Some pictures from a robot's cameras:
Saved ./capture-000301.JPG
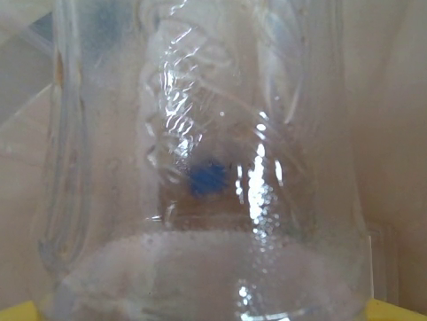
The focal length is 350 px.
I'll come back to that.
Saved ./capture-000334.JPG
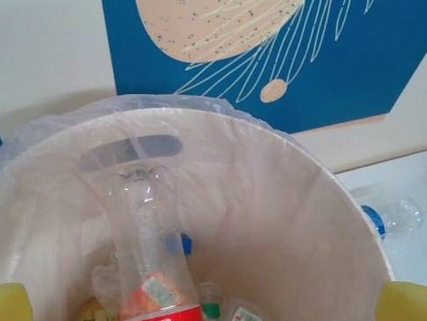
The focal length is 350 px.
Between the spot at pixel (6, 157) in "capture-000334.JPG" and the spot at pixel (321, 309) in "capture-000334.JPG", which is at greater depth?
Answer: the spot at pixel (321, 309) in "capture-000334.JPG"
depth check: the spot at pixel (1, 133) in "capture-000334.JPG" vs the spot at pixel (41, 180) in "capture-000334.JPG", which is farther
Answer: the spot at pixel (1, 133) in "capture-000334.JPG"
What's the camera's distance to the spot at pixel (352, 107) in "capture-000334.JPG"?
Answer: 52.3 centimetres
